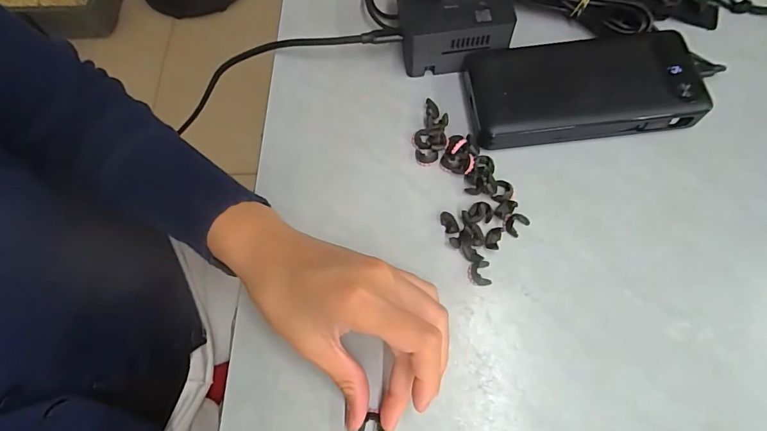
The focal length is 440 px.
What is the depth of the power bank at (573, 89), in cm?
30.9
